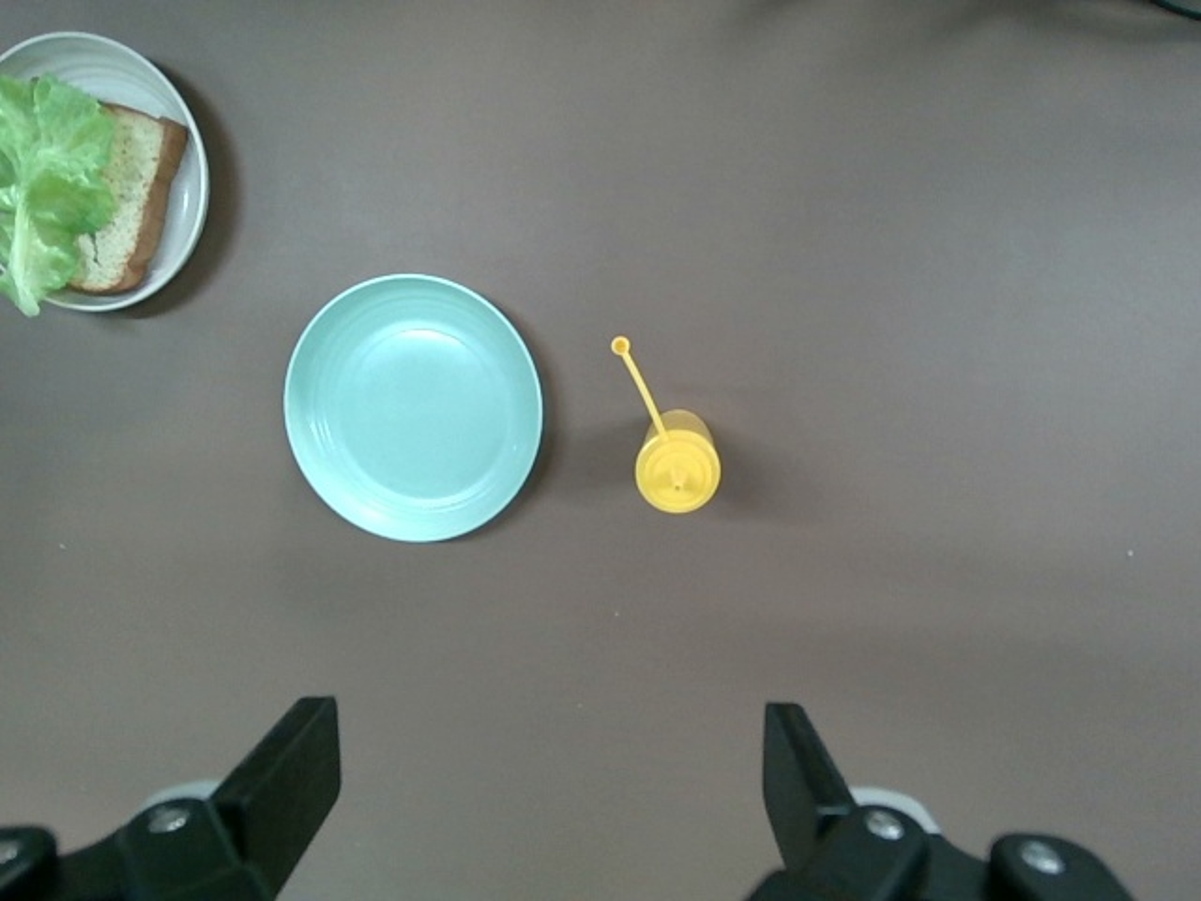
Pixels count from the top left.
More than 27 centimetres wide: is that true of the mint-green plate at 410,389? Write 1 for yes and 0 for no.
0

